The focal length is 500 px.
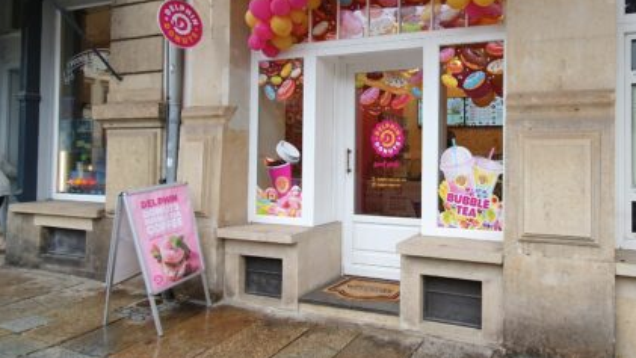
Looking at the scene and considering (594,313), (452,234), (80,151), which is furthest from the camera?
(80,151)

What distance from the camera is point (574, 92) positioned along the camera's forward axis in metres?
3.60

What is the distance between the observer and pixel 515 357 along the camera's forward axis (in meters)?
3.82

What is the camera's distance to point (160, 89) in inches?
225

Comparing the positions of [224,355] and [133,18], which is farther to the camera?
[133,18]

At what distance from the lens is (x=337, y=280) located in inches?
215

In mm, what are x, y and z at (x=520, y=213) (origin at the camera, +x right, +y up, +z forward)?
(1597, -274, 3819)

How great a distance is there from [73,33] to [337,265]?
5309 mm

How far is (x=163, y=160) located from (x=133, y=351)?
2.18 m

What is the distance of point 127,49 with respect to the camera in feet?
19.6

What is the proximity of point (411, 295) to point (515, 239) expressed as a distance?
1.03 m

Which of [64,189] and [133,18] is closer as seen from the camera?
[133,18]

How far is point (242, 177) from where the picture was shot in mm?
5582

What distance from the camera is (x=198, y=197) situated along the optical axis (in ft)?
17.7

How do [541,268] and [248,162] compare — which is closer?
[541,268]

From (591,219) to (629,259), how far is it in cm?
41

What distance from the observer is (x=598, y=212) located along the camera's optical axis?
3.54m

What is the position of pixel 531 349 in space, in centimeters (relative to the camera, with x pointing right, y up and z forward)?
(164, -131, 378)

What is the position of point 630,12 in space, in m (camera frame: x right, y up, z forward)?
(2.54, 1.35, 3.76)

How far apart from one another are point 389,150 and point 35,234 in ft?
15.3

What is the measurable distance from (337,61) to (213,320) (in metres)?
2.94

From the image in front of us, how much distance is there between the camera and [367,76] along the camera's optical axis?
5.53 m

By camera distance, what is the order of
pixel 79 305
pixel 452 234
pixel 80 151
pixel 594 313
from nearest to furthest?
pixel 594 313, pixel 452 234, pixel 79 305, pixel 80 151
